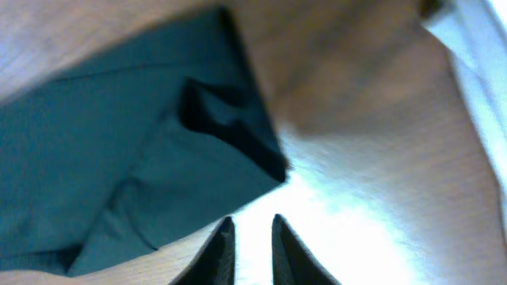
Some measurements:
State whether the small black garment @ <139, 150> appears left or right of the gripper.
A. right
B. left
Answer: B. left
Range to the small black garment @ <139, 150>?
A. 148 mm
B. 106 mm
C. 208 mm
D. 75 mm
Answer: A. 148 mm
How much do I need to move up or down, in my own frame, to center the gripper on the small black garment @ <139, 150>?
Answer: Up: 5 mm
